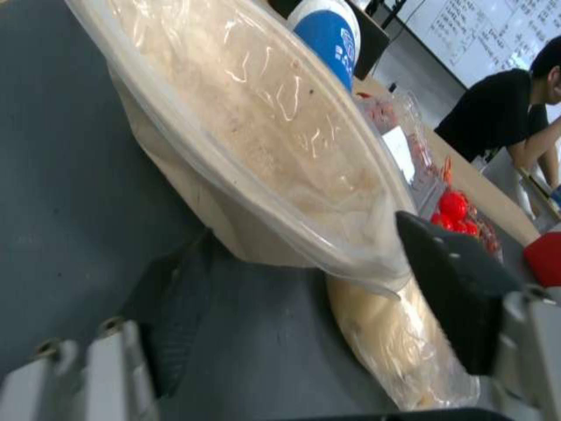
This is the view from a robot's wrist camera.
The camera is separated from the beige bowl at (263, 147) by 7.2 inches.
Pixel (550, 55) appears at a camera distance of 58.8 inches.
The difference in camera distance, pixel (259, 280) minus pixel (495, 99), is -56.2 inches.
